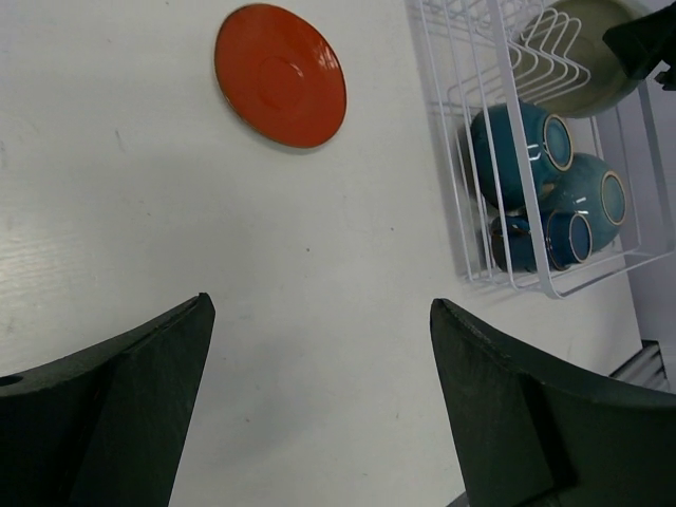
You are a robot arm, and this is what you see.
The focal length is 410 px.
In image terms, is the small dark blue mug at [566, 231] left of the end effector?
Answer: no
sideways move needed to align with the orange-red plate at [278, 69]?
Answer: For the orange-red plate: 46 mm to the left.
How far away does the orange-red plate sit from the point where this was shot?
Answer: Somewhere near 345 mm.
